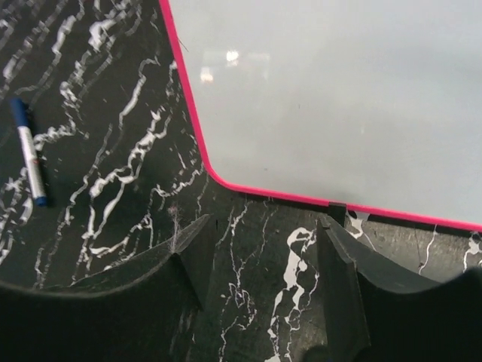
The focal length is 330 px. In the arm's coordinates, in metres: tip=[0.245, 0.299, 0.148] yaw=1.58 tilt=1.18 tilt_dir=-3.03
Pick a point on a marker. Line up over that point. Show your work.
Marker: pixel (18, 107)
Spot straight below the gripper: (310, 249)
Gap right in the picture ≈ -0.331 m
Gap up in the picture ≈ 0.170 m
Picture right, in the arm's axes = (cos(yaw), sin(yaw)) = (cos(1.58), sin(1.58)) = (-0.009, 1.000)
Picture up, in the arm's axes = (-sin(yaw), cos(yaw)) = (-1.000, -0.009)
Move = gap right × picture right + gap up × picture up = -0.331 × (-0.009, 1.000) + 0.170 × (-1.000, -0.009) = (-0.167, -0.333) m
Target = tip + move = (0.245, 0.299) + (-0.167, -0.333) = (0.078, -0.034) m
Length of the move = √((-0.167)² + (-0.333)²) = 0.373 m
Lined up to begin with (within 0.02 m)? 0.373 ≥ 0.02, so no
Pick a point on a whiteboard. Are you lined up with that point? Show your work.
Whiteboard: pixel (408, 109)
Spot straight below the gripper: (310, 249)
Gap right in the picture ≈ 0.075 m
Gap up in the picture ≈ 0.067 m
Picture right, in the arm's axes = (cos(yaw), sin(yaw)) = (cos(1.58), sin(1.58)) = (-0.009, 1.000)
Picture up, in the arm's axes = (-sin(yaw), cos(yaw)) = (-1.000, -0.009)
Move = gap right × picture right + gap up × picture up = 0.075 × (-0.009, 1.000) + 0.067 × (-1.000, -0.009) = (-0.068, 0.074) m
Target = tip + move = (0.245, 0.299) + (-0.068, 0.074) = (0.177, 0.373) m
Length of the move = √((-0.068)² + 0.074²) = 0.100 m
Lined up (within 0.02 m)? 0.100 ≥ 0.02, so no
